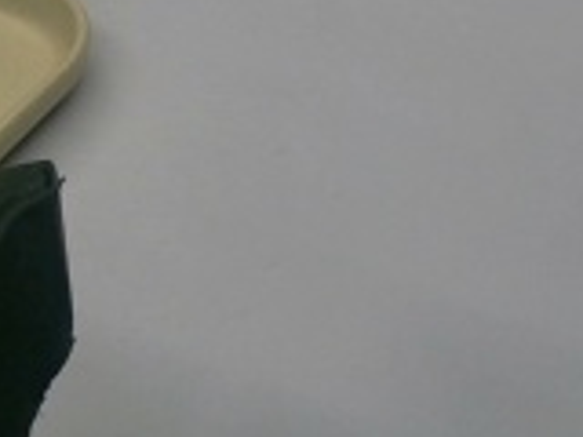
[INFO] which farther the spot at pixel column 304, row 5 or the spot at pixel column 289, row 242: the spot at pixel column 304, row 5
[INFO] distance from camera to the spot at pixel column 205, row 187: 19.2 centimeters
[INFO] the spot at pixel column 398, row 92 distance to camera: 22.6 centimeters
